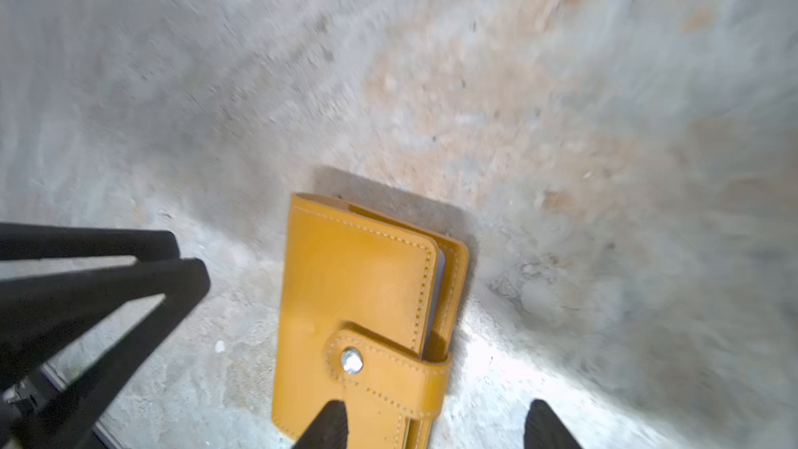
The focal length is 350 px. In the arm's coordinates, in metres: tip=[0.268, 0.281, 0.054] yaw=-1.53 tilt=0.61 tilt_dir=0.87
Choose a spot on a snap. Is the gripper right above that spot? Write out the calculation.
Snap: pixel (351, 361)
Spot straight below the gripper: (484, 351)
Error right in the image: about -0.041 m
Error up in the image: about -0.002 m
Image right, in the arm's axes = (cos(yaw), sin(yaw)) = (cos(-1.53), sin(-1.53)) = (0.041, -0.999)
Image up, in the arm's axes = (-sin(yaw), cos(yaw)) = (0.999, 0.041)
Move = error right * image right + error up * image up = -0.041 * (0.041, -0.999) + (-0.002) * (0.999, 0.041) = (-0.004, 0.041) m
Goal = tip + move = (0.268, 0.281) + (-0.004, 0.041) = (0.264, 0.322) m
Length of the move = sqrt((-0.004)^2 + 0.041^2) = 0.041 m
Lined up (within 0.02 m)? 0.041 >= 0.02, so no
